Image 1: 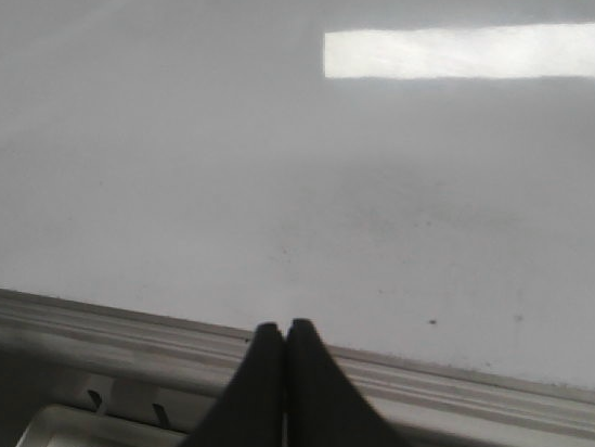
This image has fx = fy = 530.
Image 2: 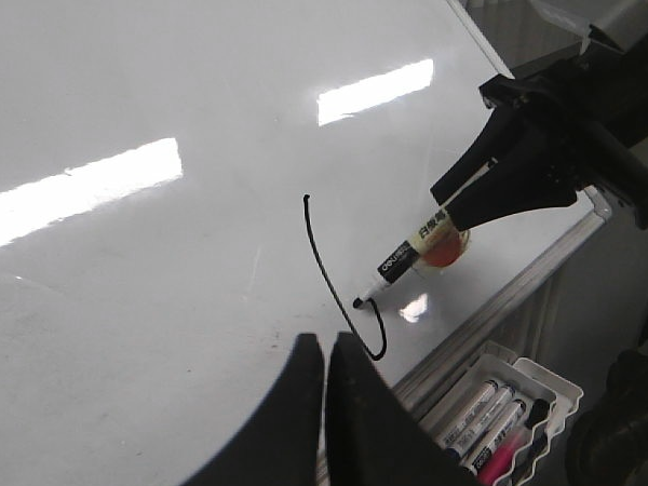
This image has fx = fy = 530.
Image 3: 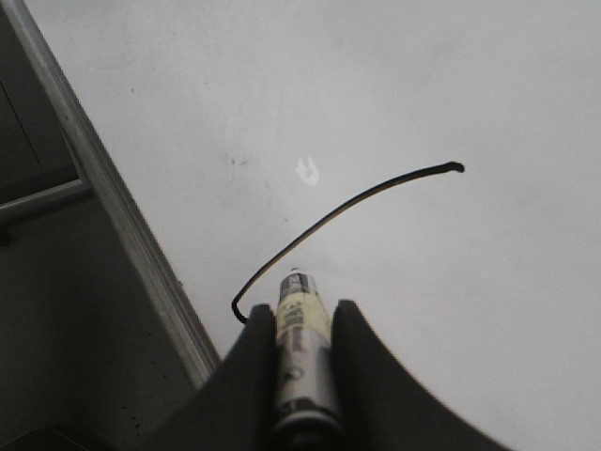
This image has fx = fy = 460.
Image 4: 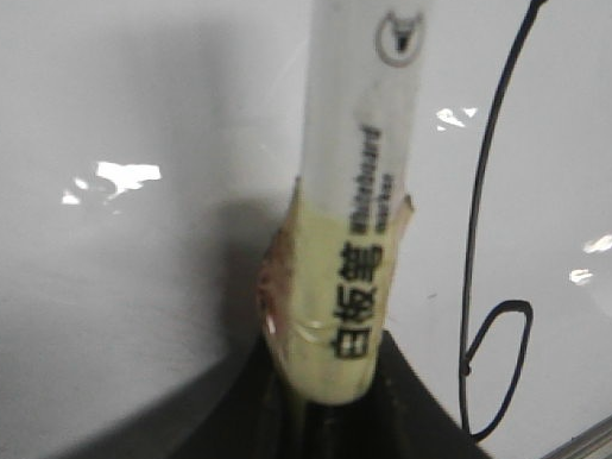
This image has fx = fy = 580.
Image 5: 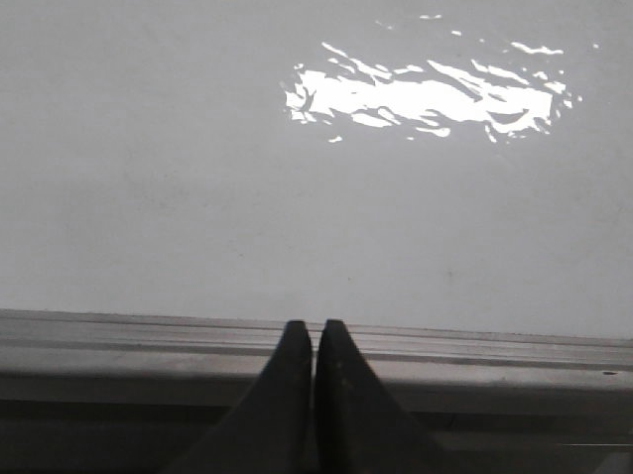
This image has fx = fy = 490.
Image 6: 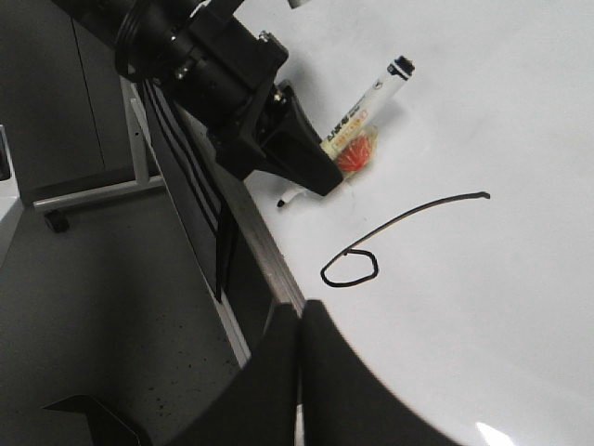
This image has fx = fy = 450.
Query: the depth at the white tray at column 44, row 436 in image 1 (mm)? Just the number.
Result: 304
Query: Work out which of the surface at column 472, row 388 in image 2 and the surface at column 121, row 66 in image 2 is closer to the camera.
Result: surface at column 121, row 66 in image 2
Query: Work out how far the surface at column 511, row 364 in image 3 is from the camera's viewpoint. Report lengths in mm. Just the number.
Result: 172
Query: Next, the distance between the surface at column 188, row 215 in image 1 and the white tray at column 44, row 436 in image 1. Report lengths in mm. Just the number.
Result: 196
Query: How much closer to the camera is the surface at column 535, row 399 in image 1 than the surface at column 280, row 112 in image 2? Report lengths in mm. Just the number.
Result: 227
